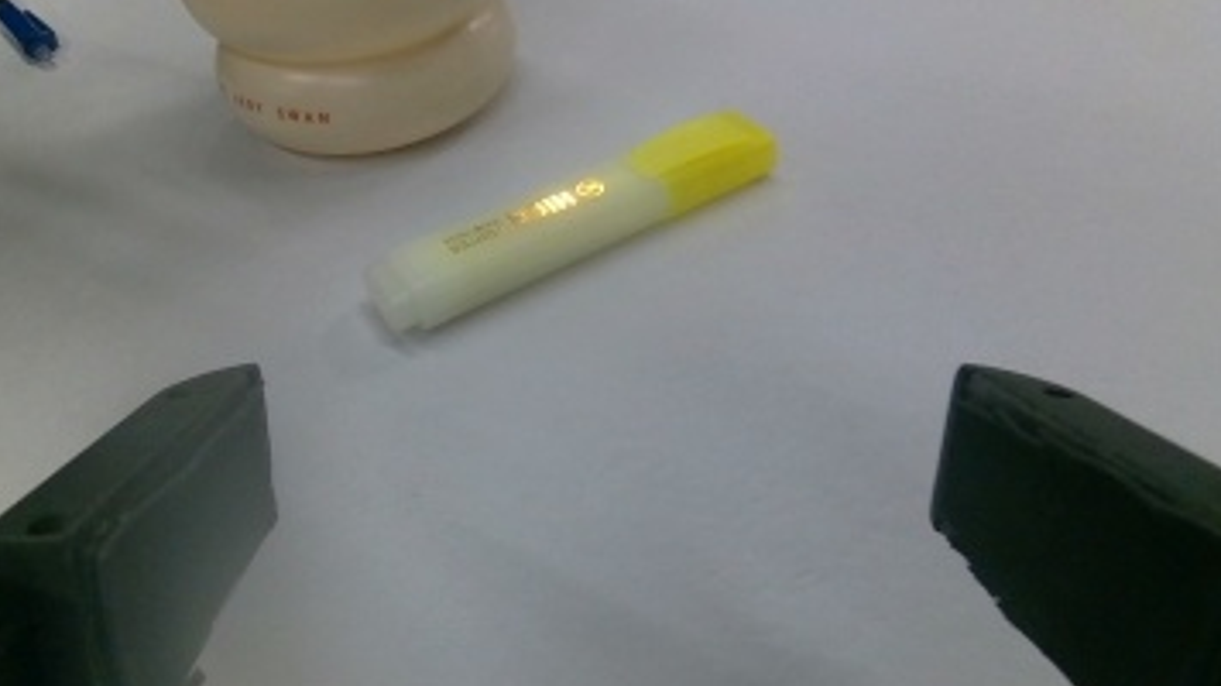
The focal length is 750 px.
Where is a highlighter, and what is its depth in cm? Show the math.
Position in the image: (468, 265)
Edge pixels: (558, 186), (589, 254)
Apparent span = √((589 − 558)² + (254 − 186)²) = 75 px
True span ≈ 2.0 cm
Depth = focal length × true span / apparent span = 750 × 2.0 / 75 = 20.0 cm
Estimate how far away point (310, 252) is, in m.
0.213
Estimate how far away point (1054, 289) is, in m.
0.178
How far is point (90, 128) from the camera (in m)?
0.275
